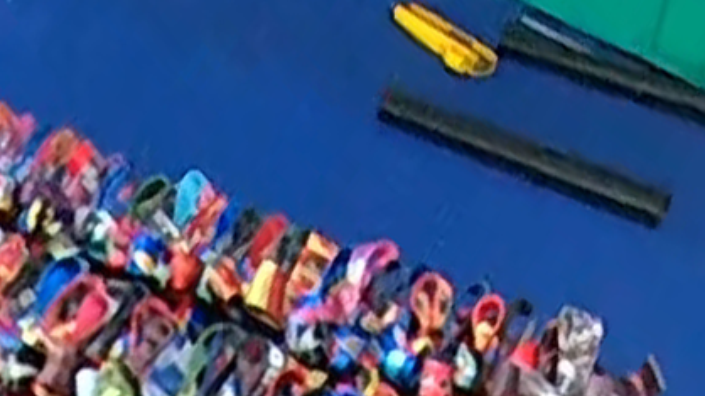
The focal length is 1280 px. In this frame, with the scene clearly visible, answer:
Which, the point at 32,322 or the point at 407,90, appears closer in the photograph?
the point at 32,322

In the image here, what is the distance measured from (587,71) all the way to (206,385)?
0.55 metres

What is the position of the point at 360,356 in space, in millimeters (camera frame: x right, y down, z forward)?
(4, 77, 617)

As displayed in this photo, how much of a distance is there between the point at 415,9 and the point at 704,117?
274 mm

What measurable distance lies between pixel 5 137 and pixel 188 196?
0.14m

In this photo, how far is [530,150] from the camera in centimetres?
86.6

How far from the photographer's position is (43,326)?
0.63 meters

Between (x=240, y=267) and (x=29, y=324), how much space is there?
130mm

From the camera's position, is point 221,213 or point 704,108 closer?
point 221,213

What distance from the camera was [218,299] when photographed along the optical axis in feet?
2.15

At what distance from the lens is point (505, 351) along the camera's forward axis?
67.4 cm

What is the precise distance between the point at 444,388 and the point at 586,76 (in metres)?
0.49

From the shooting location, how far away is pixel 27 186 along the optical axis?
71.7 cm

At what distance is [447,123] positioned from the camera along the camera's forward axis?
35.62 inches

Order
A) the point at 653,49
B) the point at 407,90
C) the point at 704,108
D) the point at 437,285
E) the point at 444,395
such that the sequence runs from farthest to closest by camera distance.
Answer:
the point at 653,49
the point at 407,90
the point at 704,108
the point at 437,285
the point at 444,395

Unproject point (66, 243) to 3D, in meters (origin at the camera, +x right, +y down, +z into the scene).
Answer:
(-0.154, 0.025, 0.694)

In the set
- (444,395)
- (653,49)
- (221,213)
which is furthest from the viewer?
(653,49)

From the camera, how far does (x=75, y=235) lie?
69.3 centimetres

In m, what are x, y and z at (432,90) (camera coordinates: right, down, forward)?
(0.069, -0.093, 1.104)

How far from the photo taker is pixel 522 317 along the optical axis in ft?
2.16

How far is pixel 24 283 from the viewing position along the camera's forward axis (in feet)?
2.15

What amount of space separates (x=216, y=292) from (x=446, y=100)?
0.48 meters

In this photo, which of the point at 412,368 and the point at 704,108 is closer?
the point at 412,368
